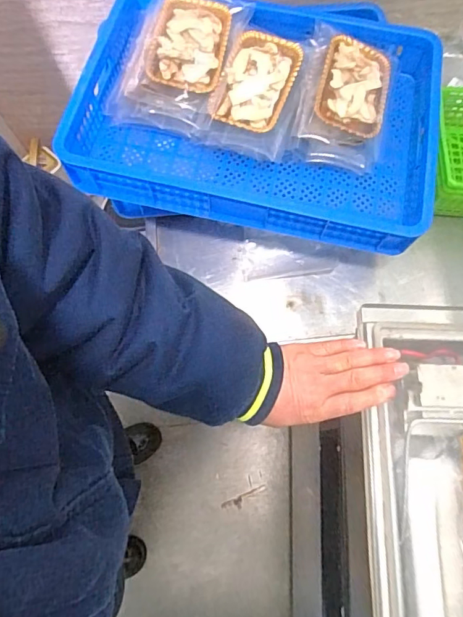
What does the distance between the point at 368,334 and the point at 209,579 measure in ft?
3.182

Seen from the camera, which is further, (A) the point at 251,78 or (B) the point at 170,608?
(B) the point at 170,608

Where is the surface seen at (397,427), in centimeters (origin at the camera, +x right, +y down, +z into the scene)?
(18.4, 12.8, 52.7)

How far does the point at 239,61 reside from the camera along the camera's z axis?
2.588 feet

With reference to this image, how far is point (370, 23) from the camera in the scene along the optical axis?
0.788 meters

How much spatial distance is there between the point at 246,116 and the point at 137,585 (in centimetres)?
108.4

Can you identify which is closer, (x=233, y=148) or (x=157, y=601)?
(x=233, y=148)

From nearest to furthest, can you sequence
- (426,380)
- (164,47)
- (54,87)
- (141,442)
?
(426,380)
(164,47)
(54,87)
(141,442)

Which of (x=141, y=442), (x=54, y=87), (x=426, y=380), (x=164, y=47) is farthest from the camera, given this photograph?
(x=141, y=442)

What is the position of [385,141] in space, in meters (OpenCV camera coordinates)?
(0.283, -0.307, 0.822)

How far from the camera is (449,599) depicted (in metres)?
0.446

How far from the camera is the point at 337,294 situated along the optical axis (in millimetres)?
876

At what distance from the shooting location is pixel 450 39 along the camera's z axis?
1.008m

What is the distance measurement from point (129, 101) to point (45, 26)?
1.193ft

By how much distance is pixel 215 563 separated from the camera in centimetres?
121.8

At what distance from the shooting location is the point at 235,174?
0.820m

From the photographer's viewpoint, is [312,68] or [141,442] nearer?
[312,68]

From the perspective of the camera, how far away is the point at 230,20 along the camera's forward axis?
2.664ft

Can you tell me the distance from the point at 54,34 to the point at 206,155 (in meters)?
0.490

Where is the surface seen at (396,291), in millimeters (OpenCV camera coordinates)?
(314, -35, 881)

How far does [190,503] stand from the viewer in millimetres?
1249

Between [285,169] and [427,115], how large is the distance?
26.2cm

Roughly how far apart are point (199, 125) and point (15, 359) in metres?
0.648
